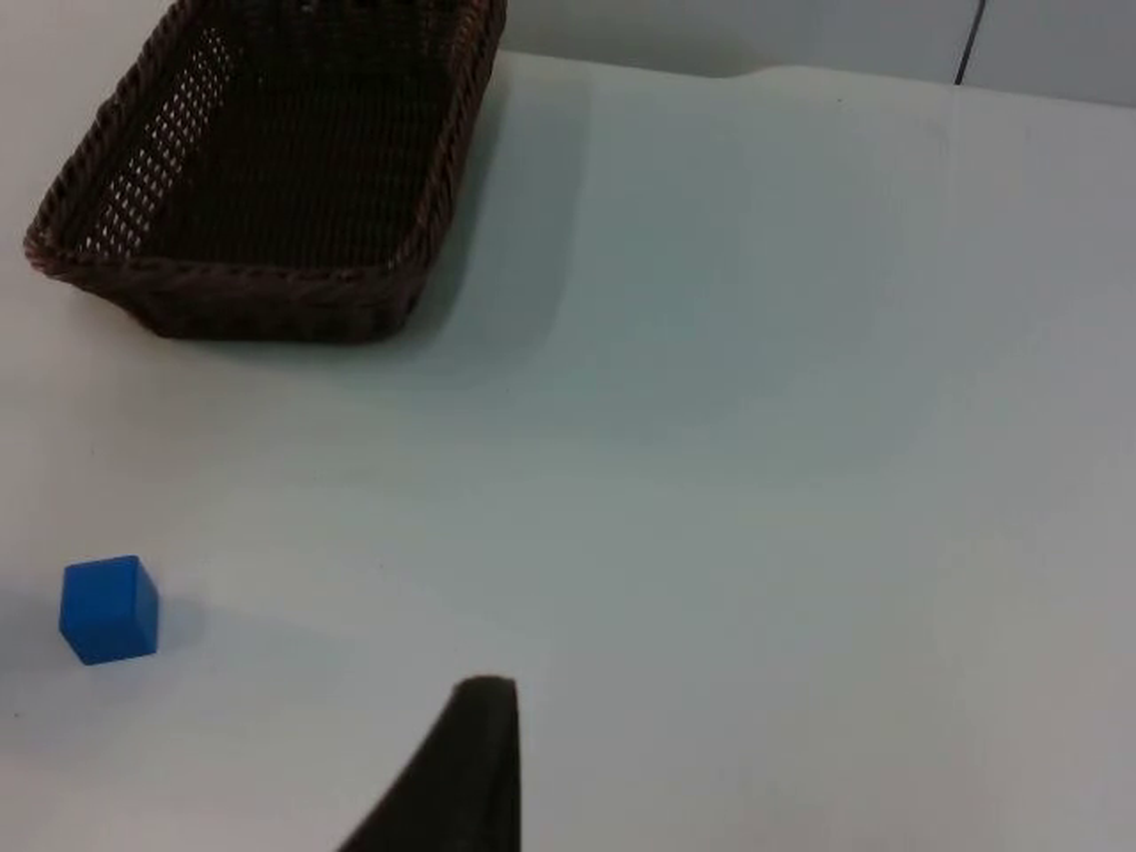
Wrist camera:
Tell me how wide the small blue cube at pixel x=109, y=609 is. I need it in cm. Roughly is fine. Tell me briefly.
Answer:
About 4 centimeters, judging by the image.
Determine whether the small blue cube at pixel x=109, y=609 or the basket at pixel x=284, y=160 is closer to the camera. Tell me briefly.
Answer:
Pretty sure it's the small blue cube.
